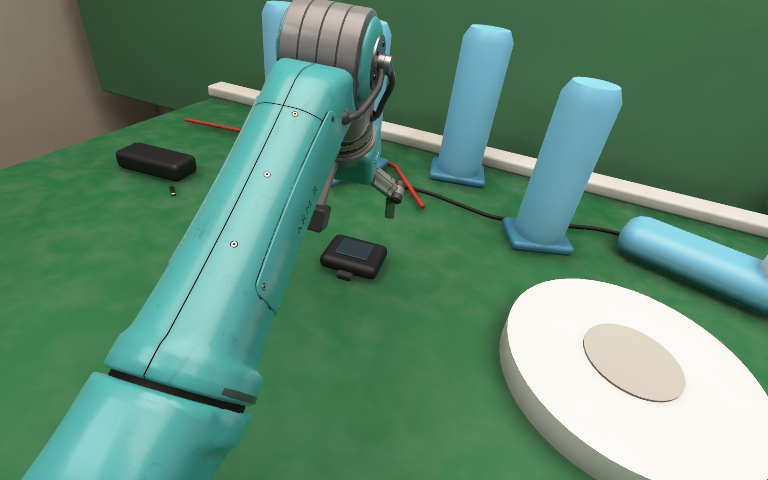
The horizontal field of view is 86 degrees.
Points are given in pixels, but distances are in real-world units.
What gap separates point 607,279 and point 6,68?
68.25 inches

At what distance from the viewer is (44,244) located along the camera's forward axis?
56.8 cm

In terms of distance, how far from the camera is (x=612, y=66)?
0.875 meters

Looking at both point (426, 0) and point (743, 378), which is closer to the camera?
point (743, 378)

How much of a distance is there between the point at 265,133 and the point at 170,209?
0.493 meters

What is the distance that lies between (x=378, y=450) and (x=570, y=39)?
0.889m

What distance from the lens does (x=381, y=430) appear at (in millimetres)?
403

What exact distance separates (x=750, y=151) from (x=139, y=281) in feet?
3.783

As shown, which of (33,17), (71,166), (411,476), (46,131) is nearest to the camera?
(411,476)

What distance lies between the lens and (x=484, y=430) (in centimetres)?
41.5

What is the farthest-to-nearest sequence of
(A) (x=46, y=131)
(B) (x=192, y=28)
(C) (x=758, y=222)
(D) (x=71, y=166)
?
1. (A) (x=46, y=131)
2. (B) (x=192, y=28)
3. (C) (x=758, y=222)
4. (D) (x=71, y=166)

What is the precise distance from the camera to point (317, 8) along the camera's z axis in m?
0.305

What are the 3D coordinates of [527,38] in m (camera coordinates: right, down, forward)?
(0.314, -0.441, 0.905)

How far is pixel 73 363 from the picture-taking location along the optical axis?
0.425m

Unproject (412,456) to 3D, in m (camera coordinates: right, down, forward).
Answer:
(0.027, 0.202, 0.386)

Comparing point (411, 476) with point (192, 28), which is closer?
point (411, 476)

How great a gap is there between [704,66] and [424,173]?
58.8 cm

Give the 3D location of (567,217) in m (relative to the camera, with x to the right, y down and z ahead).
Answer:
(0.287, -0.035, 0.647)

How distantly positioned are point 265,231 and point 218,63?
1.195m

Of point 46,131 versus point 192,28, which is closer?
point 192,28

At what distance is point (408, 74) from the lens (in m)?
1.039

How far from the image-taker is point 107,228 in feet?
2.006

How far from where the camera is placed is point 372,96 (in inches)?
12.60
